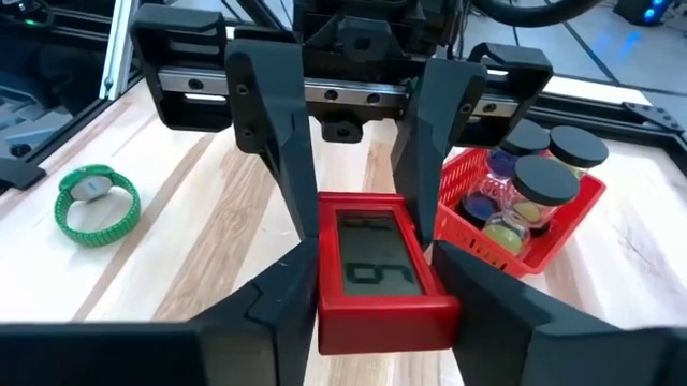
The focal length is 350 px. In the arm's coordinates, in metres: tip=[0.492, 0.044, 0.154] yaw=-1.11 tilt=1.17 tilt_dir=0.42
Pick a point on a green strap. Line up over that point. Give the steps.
Green strap: at (91, 239)
Spot straight below the gripper: (377, 254)
Gap right in the picture ≈ -0.200 m
Gap up in the picture ≈ 0.110 m
Picture right, in the arm's axes = (cos(yaw), sin(yaw)) = (cos(-1.11), sin(-1.11)) = (0.445, -0.896)
Picture up, in the arm's axes = (-sin(yaw), cos(yaw)) = (0.896, 0.445)
Move = gap right × picture right + gap up × picture up = -0.200 × (0.445, -0.896) + 0.110 × (0.896, 0.445) = (0.010, 0.228) m
Target = tip + move = (0.492, 0.044) + (0.010, 0.228) = (0.502, 0.272) m
Length of the move = √(0.010² + 0.228²) = 0.228 m
Lined up to begin with (within 0.02 m)? 0.228 ≥ 0.02, so no
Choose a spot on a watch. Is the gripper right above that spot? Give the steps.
Watch: at (87, 183)
Spot straight below the gripper: (377, 254)
Gap right in the picture ≈ -0.222 m
Gap up in the picture ≈ 0.158 m
Picture right, in the arm's axes = (cos(yaw), sin(yaw)) = (cos(-1.11), sin(-1.11)) = (0.445, -0.896)
Picture up, in the arm's axes = (-sin(yaw), cos(yaw)) = (0.896, 0.445)
Move = gap right × picture right + gap up × picture up = -0.222 × (0.445, -0.896) + 0.158 × (0.896, 0.445) = (0.043, 0.269) m
Target = tip + move = (0.492, 0.044) + (0.043, 0.269) = (0.535, 0.313) m
Length of the move = √(0.043² + 0.269²) = 0.272 m
Lined up (within 0.02 m)? 0.272 ≥ 0.02, so no
